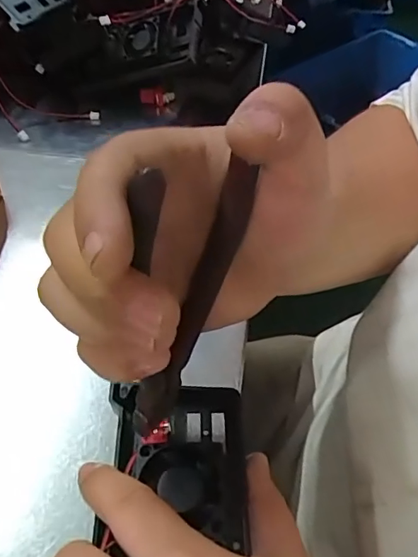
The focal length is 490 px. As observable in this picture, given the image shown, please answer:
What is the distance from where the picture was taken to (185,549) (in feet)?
0.581

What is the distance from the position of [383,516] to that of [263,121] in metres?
0.217

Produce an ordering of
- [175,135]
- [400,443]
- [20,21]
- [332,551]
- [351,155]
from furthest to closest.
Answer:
[20,21] → [351,155] → [332,551] → [400,443] → [175,135]

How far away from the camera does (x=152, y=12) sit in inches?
17.75

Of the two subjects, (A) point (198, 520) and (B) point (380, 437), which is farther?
(B) point (380, 437)

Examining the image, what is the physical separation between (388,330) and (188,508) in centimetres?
15.4

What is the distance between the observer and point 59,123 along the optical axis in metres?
0.472

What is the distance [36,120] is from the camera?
1.564 ft

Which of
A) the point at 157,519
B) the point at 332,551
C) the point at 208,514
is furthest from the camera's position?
the point at 332,551

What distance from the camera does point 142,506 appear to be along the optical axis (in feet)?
0.649

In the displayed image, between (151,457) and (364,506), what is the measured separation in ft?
0.407

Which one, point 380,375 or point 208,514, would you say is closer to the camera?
point 208,514

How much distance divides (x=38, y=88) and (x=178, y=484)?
431mm

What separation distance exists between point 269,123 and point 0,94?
0.420 m

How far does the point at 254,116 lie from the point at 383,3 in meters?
2.076

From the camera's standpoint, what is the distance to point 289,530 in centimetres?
21.3

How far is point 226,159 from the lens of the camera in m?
0.176

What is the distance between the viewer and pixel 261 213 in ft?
0.586

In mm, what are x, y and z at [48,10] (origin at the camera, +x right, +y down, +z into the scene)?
(-151, -251, 444)

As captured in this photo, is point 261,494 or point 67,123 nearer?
point 261,494

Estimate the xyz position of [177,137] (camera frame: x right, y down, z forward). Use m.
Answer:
(-0.011, -0.048, 0.164)

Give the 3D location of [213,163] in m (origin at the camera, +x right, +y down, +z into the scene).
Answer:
(0.002, -0.042, 0.175)

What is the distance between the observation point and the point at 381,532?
10.15 inches
